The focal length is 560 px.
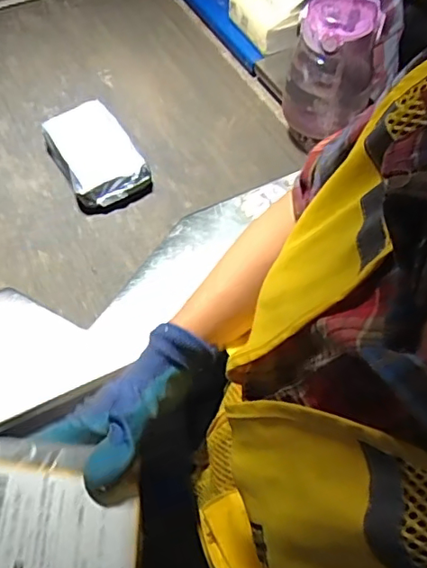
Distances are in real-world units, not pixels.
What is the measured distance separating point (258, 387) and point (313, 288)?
8.4 cm

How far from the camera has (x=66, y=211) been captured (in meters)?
0.75

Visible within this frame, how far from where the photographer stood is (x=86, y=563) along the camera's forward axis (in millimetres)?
359

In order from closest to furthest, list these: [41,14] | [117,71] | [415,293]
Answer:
[415,293] < [117,71] < [41,14]

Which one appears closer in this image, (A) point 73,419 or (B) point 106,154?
(A) point 73,419

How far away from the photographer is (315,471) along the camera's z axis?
284 mm

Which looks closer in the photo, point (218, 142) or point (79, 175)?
point (79, 175)

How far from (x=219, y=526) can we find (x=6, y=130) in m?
0.66

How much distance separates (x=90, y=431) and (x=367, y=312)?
0.842 feet

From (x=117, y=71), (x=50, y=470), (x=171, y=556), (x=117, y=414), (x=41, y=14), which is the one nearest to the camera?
(x=50, y=470)

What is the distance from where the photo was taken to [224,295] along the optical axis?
0.49 meters

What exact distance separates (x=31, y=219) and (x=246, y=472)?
0.52 meters

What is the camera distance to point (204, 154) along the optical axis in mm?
831

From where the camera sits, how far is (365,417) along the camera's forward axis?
0.873ft

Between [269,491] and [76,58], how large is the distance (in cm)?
83.2

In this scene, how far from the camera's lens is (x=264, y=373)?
369 mm

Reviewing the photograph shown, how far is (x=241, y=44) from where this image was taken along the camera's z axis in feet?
3.19

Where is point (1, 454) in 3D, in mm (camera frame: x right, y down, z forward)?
(-141, 113, 368)

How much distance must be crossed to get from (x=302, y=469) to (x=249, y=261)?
0.24 m

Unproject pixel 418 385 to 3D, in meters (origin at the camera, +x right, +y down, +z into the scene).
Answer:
(0.079, 0.039, 0.216)

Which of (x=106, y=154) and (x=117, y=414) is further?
(x=106, y=154)

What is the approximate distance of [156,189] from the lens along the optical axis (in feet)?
2.54

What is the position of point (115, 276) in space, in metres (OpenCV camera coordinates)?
(-0.122, -0.009, 0.696)
